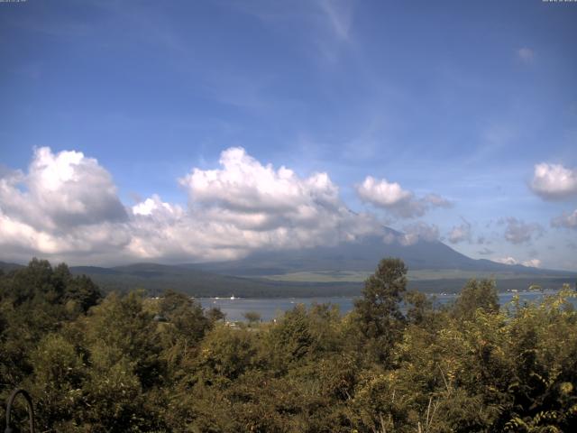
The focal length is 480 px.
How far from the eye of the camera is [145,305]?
124ft

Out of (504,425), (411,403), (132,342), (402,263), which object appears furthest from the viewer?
(402,263)

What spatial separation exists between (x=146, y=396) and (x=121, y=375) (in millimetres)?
996

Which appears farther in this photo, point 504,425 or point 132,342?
point 132,342

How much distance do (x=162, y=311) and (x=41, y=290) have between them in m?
23.8

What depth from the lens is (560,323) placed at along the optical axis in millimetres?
9727

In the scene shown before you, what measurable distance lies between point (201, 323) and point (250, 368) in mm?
18735

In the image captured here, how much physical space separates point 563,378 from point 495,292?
31970mm

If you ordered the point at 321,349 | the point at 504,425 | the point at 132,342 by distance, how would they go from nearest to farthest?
the point at 504,425 < the point at 132,342 < the point at 321,349

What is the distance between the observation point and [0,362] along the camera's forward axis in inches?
568

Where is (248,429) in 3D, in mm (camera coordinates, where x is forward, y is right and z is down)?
(9445, -788, 4189)

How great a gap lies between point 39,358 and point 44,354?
288mm

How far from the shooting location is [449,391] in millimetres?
9625

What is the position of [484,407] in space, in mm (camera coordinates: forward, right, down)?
(8914, 3636, 3535)

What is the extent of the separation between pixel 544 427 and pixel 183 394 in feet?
34.7

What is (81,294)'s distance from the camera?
7688 centimetres

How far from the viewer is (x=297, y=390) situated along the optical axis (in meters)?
10.7

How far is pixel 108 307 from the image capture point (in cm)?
3103

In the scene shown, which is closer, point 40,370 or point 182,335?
point 40,370

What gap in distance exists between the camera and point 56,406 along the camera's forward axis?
11.0 meters

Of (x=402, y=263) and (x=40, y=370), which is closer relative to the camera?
(x=40, y=370)

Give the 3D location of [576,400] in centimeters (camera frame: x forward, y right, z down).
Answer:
(888, 532, 340)

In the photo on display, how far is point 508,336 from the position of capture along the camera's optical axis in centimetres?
935
